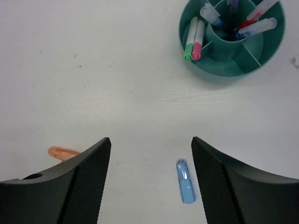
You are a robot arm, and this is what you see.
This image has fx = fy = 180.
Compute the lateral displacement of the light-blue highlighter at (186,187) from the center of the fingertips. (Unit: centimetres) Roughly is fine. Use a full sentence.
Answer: The sideways correction needed to align the end effector with the light-blue highlighter at (186,187) is 7 cm to the right.
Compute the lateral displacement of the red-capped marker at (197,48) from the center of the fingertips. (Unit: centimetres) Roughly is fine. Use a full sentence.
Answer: The sideways correction needed to align the end effector with the red-capped marker at (197,48) is 6 cm to the right.
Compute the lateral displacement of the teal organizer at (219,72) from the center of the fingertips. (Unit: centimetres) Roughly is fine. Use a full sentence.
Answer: The sideways correction needed to align the end effector with the teal organizer at (219,72) is 12 cm to the right.
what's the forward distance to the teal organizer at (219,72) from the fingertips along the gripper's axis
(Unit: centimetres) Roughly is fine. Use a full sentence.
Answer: Projected onto the approach axis, the distance from the fingertips to the teal organizer at (219,72) comes to 19 cm.
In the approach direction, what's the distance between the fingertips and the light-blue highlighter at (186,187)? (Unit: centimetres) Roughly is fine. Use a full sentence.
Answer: Looking down the gripper's axis, the fingertips are behind the light-blue highlighter at (186,187) by 4 cm.
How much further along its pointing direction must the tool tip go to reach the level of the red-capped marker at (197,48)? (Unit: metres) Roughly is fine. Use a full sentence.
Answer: Projected onto the approach axis, the distance from the fingertips to the red-capped marker at (197,48) comes to 0.16 m.
